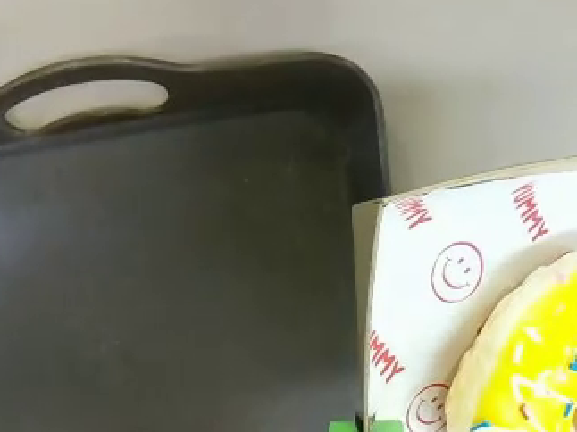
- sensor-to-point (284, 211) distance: 13.3 inches
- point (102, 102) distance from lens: 12.7 inches
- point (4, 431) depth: 13.8 inches
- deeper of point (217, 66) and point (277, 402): point (277, 402)
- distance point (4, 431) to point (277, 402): 6.6 inches
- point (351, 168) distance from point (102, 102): 5.2 inches
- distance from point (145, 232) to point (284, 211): 2.9 inches
